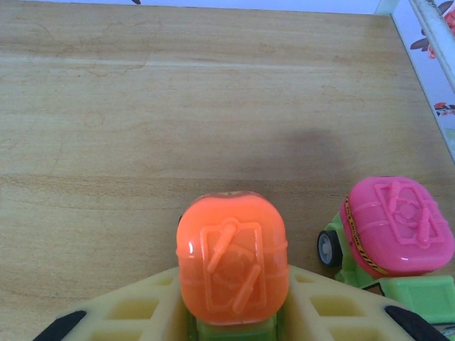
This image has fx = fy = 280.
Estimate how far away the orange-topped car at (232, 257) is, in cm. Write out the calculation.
Physical size ≈ 2.6 cm
Edge pixels: (178, 262), (286, 254)
Size in pixels = √((286 - 178)² + (262 - 254)²) = 108 px
Depth = focal length × physical size / size in pixels = 280 × 2.6 / 108 = 6.7 cm
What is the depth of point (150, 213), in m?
0.110
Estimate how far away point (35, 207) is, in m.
0.109
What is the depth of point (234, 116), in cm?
13.4
